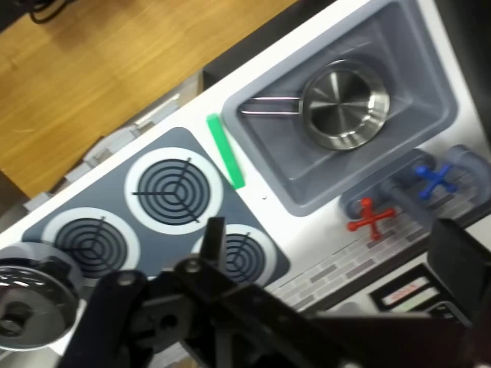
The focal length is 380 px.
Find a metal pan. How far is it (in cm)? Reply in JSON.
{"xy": [342, 105], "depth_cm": 50.6}
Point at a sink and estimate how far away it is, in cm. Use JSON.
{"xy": [285, 168], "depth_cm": 53.3}
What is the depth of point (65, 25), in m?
0.824
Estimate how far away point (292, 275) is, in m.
0.534
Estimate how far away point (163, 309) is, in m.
0.112
